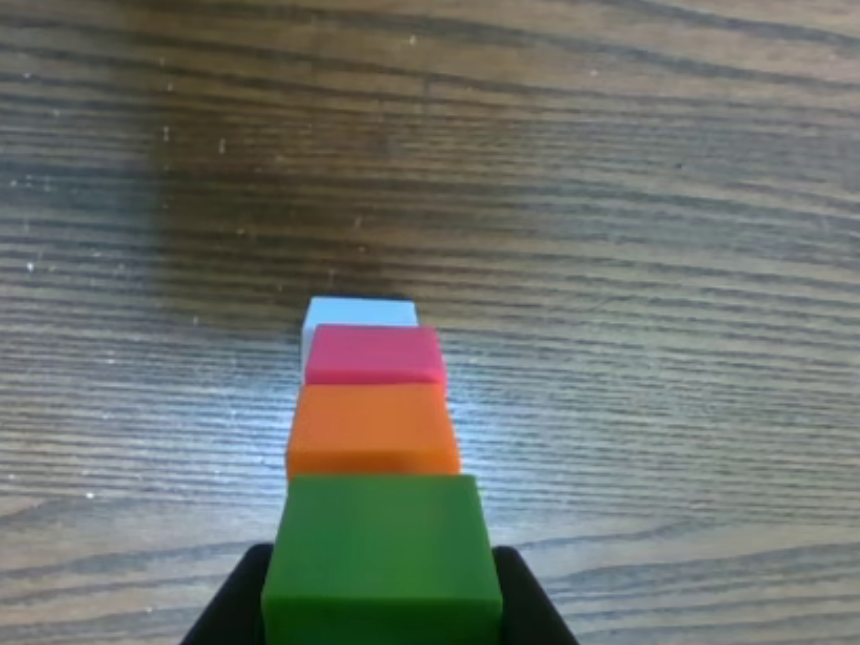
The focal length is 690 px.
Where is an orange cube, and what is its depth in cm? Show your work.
Location: (369, 429)
Edge pixels: (292, 431), (452, 427)
Apparent size = sqrt((452 - 292)**2 + (431 - 427)**2) = 160 px
True size ~ 2.5 cm
Distance from the camera = focal length * true size / apparent size = 690 * 2.5 / 160 = 10.8 cm
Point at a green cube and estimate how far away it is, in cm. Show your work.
Location: (383, 597)
Edge pixels: (263, 610), (501, 610)
Apparent size = 501 - 263 = 238 px
True size ~ 2.6 cm
Distance from the camera = focal length * true size / apparent size = 690 * 2.6 / 238 = 7.5 cm
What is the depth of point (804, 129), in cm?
16.0
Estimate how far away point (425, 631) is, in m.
0.074
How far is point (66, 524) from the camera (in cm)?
19.6
